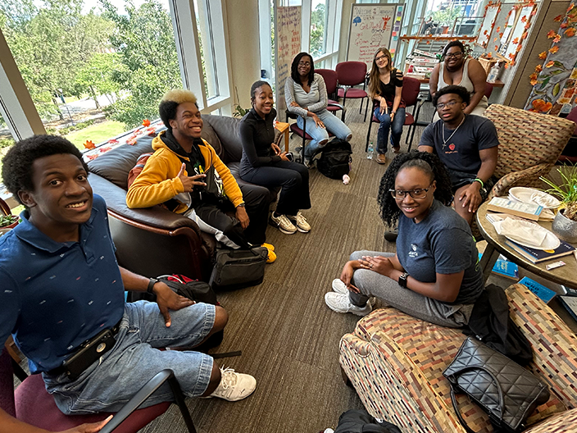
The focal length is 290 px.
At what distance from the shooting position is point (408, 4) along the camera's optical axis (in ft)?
38.5

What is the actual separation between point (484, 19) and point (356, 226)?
207 inches

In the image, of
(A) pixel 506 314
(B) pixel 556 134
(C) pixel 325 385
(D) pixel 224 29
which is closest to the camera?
(A) pixel 506 314

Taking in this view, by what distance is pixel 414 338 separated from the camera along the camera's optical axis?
1259 millimetres

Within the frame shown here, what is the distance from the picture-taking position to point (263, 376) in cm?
157

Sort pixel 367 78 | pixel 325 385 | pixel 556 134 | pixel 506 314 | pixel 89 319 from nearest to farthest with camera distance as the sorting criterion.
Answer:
1. pixel 89 319
2. pixel 506 314
3. pixel 325 385
4. pixel 556 134
5. pixel 367 78

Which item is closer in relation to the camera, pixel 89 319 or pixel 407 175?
pixel 89 319

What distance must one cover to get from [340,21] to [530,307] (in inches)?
266

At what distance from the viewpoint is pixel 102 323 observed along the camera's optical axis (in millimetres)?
1065

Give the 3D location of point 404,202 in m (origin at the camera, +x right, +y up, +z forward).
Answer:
(0.49, 0.06, 1.26)

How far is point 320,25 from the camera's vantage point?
19.8ft

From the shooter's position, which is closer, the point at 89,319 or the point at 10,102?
the point at 89,319

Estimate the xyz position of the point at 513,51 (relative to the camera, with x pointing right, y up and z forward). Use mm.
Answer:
(2599, 1928, 3417)

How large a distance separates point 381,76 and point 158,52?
2.65 meters

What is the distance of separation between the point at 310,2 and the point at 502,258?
5.25m

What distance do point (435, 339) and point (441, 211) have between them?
531 millimetres

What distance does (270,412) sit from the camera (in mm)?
1442

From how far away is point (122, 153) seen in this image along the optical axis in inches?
80.0

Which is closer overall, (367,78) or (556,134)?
(556,134)

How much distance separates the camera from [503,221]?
153 centimetres

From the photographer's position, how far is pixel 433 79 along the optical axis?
3236mm

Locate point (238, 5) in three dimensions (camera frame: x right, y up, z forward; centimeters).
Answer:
(-57, 237, 309)

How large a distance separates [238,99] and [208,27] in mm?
880
